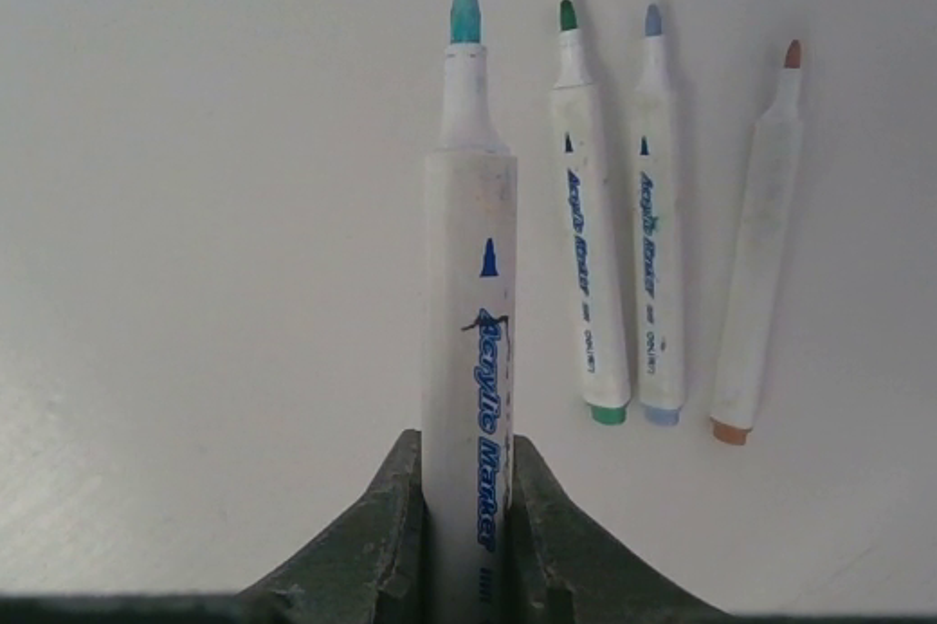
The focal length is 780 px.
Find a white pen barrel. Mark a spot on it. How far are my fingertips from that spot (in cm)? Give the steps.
Where the fingertips would meet: pixel (470, 445), depth ~ 14.9 cm
White pen barrel: pixel (469, 177), depth ~ 9.4 cm
Forward = object depth - fingertip depth = 9.4 - 14.9 = -5.5 cm
Right of the fingertips ~ 0.1 cm
Down from the fingertips ~ -3.9 cm
Total distance = sqrt(forward**2 + right**2 + down**2) = sqrt((-5.5)**2 + 0.1**2 + (-3.9)**2) = 6.7 cm
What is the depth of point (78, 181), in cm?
18.6
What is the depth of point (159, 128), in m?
0.185
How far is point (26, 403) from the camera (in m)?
0.200
